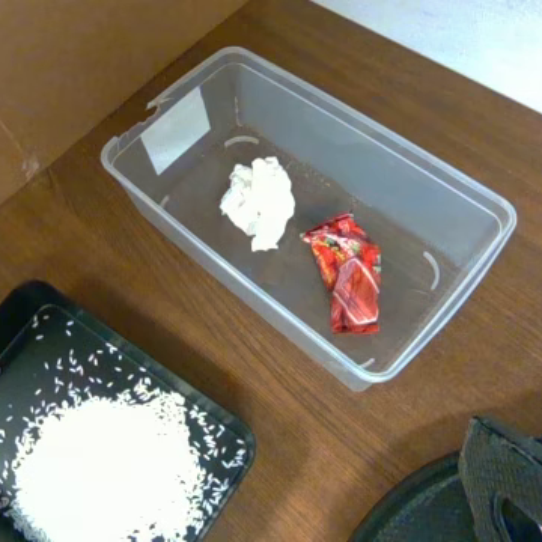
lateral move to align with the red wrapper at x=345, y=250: Right 4.1 inches.
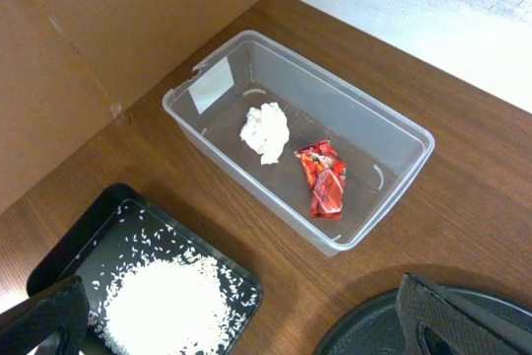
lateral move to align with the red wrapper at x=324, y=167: Right 4.2 inches.
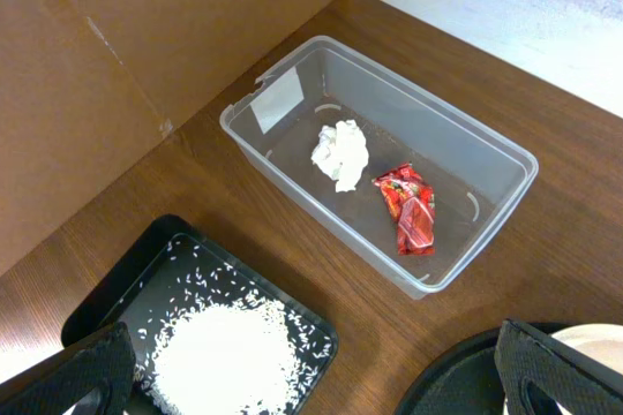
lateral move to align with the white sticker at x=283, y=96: Left 2.0 inches.
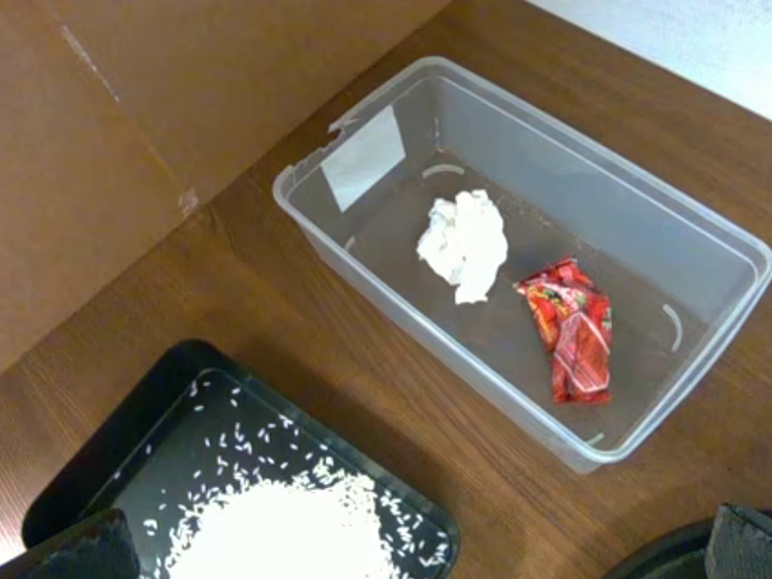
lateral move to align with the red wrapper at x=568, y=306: Right 4.1 inches.
